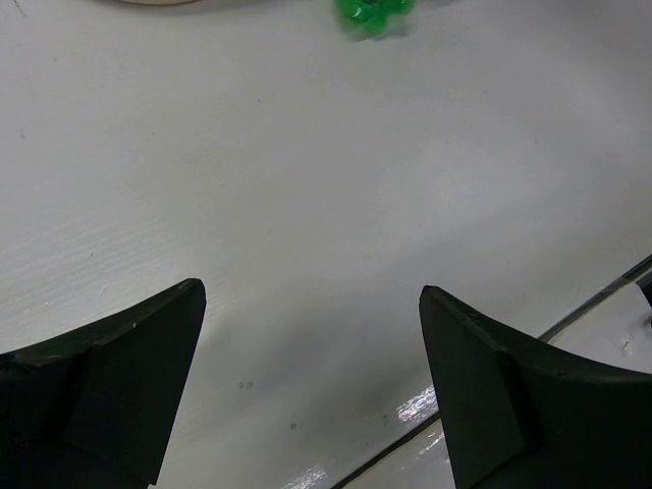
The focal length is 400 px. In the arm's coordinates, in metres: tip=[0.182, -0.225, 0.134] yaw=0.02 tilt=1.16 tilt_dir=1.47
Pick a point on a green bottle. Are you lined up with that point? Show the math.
Green bottle: pixel (368, 14)
Spot straight below the gripper: (269, 318)
Error right in the picture ≈ 0.065 m
Error up in the picture ≈ 0.240 m
Picture right, in the arm's axes = (cos(yaw), sin(yaw)) = (cos(0.02), sin(0.02)) = (1.000, 0.020)
Picture up, in the arm's axes = (-sin(yaw), cos(yaw)) = (-0.020, 1.000)
Move = error right · picture right + error up · picture up = 0.065 · (1.000, 0.020) + 0.240 · (-0.020, 1.000) = (0.060, 0.241) m
Target = tip + move = (0.182, -0.225) + (0.060, 0.241) = (0.242, 0.016) m
Distance to move = √(0.060² + 0.241²) = 0.248 m
Lined up (within 0.02 m)? 0.248 ≥ 0.02, so no
